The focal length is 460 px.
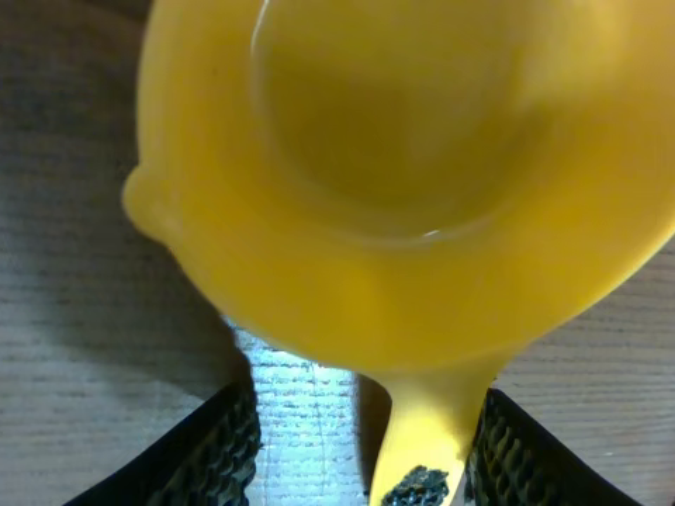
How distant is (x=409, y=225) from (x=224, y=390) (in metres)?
0.05

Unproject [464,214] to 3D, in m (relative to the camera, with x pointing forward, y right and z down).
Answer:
(0.079, 0.022, -0.007)

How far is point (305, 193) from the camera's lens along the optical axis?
7.4cm

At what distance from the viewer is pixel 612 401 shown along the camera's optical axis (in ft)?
0.40

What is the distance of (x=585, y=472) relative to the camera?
2.36 inches

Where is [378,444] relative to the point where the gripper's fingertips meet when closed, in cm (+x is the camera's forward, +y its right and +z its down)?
(1.9, 0.5, 1.4)

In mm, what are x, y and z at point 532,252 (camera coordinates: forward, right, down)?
(75, 33, 0)

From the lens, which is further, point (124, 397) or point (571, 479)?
point (124, 397)

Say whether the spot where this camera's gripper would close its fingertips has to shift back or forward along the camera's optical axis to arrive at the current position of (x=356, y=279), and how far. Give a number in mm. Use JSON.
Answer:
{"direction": "back", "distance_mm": 20}

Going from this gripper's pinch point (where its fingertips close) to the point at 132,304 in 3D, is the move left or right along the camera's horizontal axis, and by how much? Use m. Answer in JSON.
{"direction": "left", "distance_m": 0.041}

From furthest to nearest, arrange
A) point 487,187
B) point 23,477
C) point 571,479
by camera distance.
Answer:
point 23,477 → point 487,187 → point 571,479

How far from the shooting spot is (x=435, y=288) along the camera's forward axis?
7.6 centimetres

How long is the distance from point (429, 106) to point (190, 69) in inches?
1.42

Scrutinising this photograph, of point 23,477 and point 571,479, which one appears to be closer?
point 571,479

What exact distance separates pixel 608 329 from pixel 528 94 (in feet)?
0.22

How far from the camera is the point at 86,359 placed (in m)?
0.09

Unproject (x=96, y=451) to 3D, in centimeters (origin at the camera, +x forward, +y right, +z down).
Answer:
(9.8, -5.0, 4.2)

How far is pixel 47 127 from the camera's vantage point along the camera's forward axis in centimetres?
6.7

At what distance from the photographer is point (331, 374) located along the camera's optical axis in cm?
10.0

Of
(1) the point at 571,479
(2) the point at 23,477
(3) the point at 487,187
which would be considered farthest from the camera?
(2) the point at 23,477

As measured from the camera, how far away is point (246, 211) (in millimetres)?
69

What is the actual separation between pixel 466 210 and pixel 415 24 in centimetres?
3.1

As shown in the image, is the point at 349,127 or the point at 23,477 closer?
the point at 349,127

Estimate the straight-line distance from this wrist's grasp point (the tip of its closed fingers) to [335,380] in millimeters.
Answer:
10

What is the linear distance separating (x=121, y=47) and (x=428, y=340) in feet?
0.20

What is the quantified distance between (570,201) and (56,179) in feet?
0.27

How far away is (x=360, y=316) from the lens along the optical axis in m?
0.07
